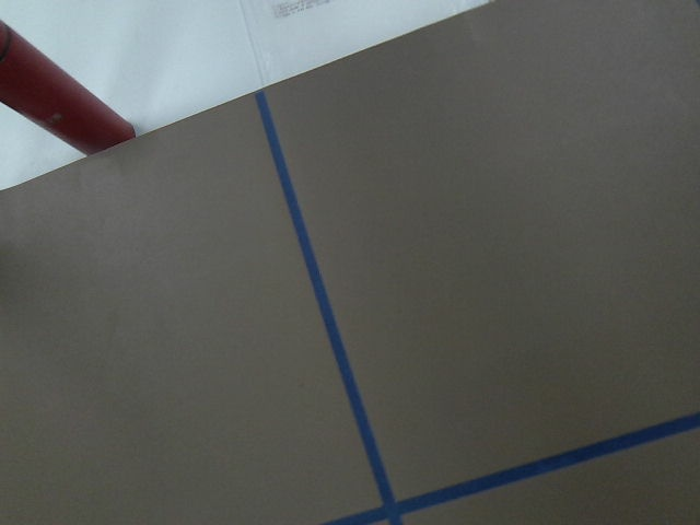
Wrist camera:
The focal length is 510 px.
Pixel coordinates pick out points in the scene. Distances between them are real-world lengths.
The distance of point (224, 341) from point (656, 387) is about 32.6 cm.
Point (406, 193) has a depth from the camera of 42.2 cm.
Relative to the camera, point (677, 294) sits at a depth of 37.0 cm.
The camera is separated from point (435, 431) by 37.5 cm.
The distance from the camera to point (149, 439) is 41.0 cm.
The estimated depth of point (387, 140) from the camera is 43.4 cm.
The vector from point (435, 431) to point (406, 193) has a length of 18.9 cm.
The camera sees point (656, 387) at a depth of 35.7 cm.
